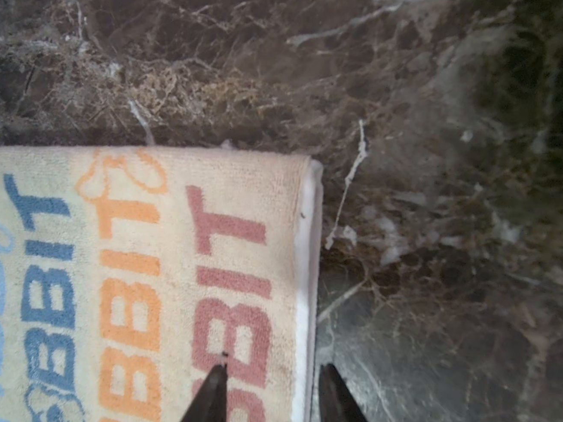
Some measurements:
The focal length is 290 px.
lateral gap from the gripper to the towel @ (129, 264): Left by 8 cm
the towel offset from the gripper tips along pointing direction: 7 cm
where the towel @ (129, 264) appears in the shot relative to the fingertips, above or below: Above
